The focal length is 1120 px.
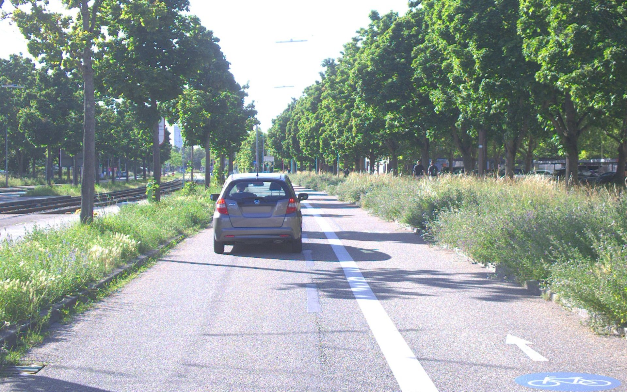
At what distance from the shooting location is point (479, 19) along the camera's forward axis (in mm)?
40193

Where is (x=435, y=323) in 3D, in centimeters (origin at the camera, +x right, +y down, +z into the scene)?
(125, 132, 1128)

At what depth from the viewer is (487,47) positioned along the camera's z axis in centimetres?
4016

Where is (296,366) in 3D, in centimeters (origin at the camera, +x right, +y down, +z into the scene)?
(-12, 139, 900)

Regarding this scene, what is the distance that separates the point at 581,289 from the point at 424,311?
85.9 inches

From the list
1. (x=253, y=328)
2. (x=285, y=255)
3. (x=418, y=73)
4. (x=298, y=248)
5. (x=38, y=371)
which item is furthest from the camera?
(x=418, y=73)

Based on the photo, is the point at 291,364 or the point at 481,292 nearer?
the point at 291,364

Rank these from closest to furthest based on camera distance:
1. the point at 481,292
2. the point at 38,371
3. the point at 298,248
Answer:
1. the point at 38,371
2. the point at 481,292
3. the point at 298,248

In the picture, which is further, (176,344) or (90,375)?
(176,344)

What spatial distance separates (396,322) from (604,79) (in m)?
20.2

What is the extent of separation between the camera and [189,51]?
32.1 metres

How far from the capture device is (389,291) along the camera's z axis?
14.3 m

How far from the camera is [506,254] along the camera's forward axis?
1647 cm

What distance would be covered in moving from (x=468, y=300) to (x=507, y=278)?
111 inches

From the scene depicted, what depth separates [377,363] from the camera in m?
9.07

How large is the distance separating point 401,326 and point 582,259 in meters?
2.68

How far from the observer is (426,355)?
9421 millimetres

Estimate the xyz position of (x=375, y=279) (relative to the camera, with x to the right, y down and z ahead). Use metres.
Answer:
(0.91, 1.24, 15.97)

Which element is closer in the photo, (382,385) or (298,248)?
(382,385)

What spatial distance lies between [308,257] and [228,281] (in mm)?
4464

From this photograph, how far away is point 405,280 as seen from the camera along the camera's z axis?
15.8 metres

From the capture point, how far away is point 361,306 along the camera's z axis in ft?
42.3

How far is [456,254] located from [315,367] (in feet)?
38.1
